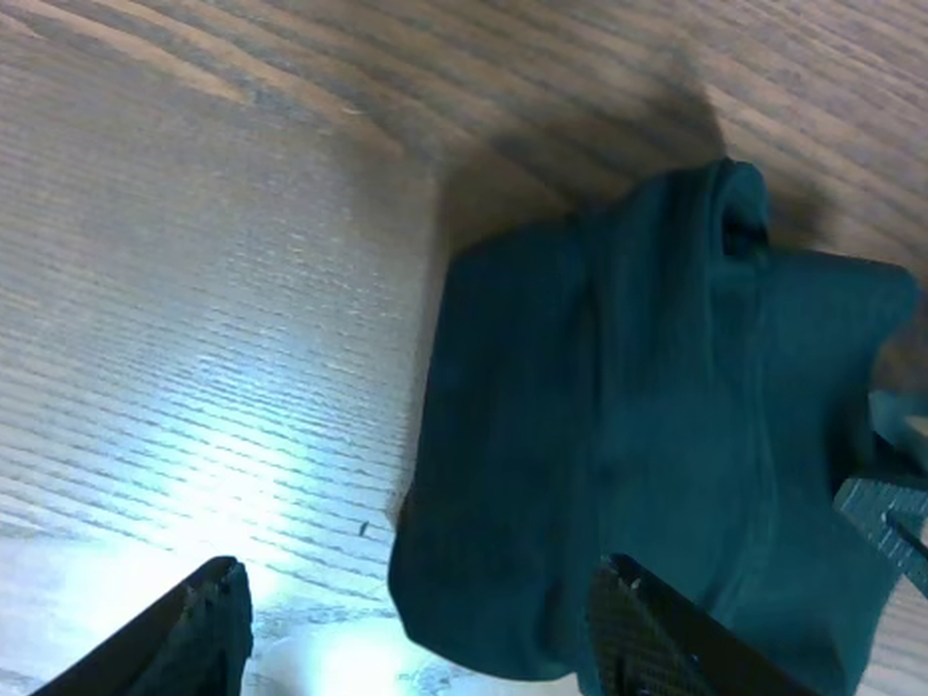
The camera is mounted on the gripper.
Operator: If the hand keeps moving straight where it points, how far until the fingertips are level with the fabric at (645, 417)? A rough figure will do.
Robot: Approximately 0.10 metres
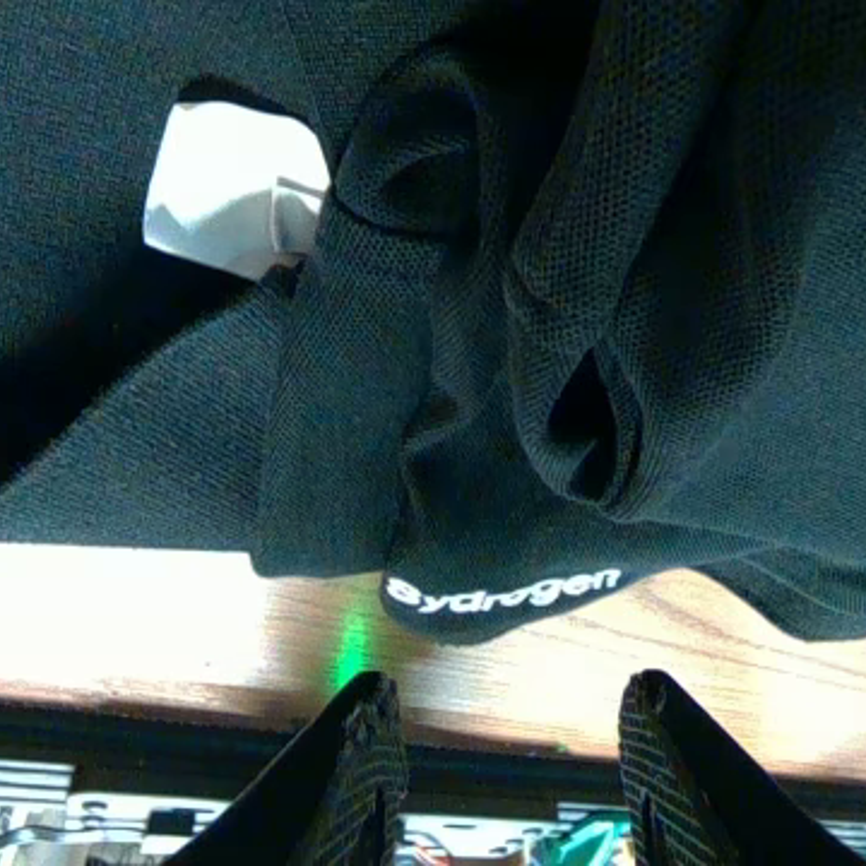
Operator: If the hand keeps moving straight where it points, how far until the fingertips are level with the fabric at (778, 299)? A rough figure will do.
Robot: Approximately 0.03 metres
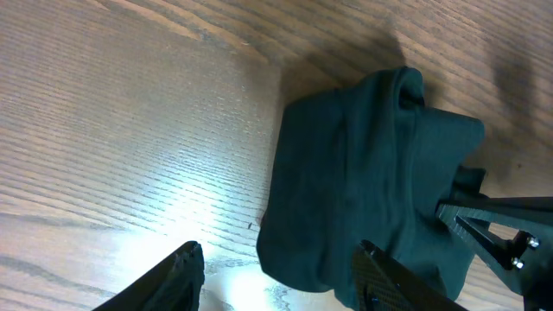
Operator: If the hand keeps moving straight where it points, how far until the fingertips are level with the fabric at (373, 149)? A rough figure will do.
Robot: Approximately 0.11 metres
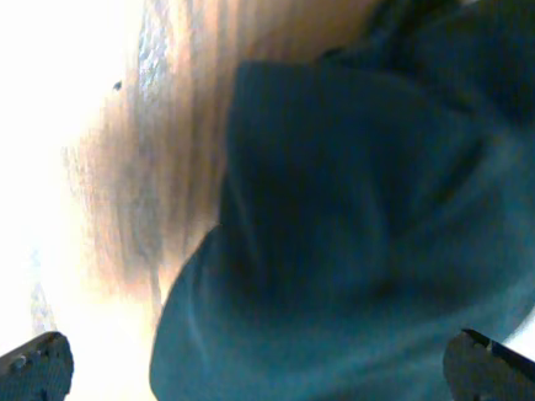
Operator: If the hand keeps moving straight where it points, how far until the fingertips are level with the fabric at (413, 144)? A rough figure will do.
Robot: Approximately 0.06 metres
